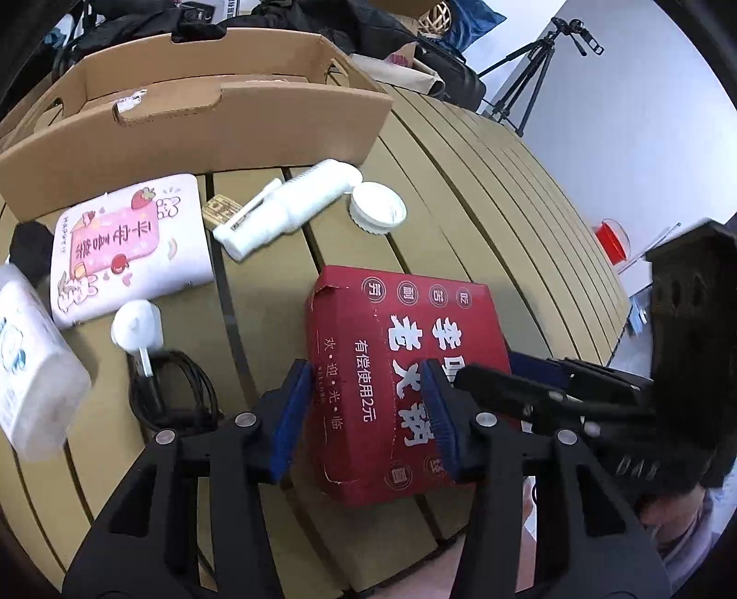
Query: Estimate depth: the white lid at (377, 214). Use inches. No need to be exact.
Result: 7
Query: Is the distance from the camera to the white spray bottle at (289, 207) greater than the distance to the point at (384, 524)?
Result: Yes.
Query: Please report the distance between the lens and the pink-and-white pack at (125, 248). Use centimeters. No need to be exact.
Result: 11
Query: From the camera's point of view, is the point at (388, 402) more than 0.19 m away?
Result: No.
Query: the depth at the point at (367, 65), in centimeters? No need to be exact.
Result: 38
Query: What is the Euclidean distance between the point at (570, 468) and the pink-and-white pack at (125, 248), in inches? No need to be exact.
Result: 8
